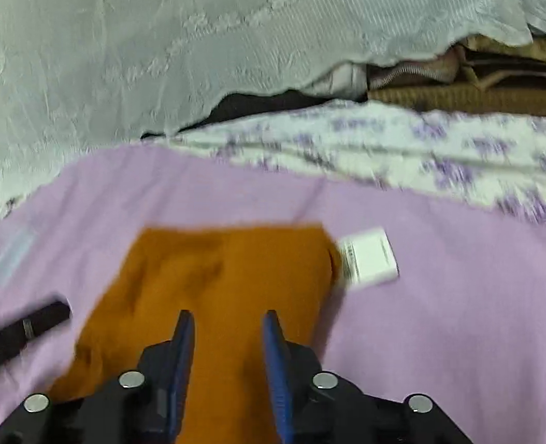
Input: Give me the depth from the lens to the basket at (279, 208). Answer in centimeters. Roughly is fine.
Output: I'd need a view that shows the basket, and this one doesn't.
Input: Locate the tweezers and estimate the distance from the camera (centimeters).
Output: This photo doesn't show any tweezers.
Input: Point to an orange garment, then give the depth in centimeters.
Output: (227, 264), 23 centimeters
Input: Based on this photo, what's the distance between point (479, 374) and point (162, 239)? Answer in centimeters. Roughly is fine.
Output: The distance is about 25 centimeters.
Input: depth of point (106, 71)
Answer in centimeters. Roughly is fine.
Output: Estimated at 58 centimeters.
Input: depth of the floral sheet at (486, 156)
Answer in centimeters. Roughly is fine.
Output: 26 centimeters from the camera.
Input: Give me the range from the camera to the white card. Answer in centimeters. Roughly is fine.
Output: I'd say 24 centimeters.
